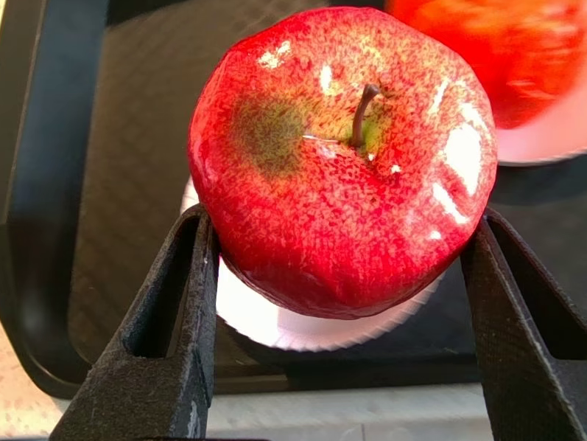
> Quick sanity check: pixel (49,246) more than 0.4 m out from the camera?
no
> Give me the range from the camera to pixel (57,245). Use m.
0.207 m
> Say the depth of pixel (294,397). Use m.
0.168 m
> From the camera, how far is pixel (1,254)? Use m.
0.188 m
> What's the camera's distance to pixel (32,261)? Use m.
0.196 m
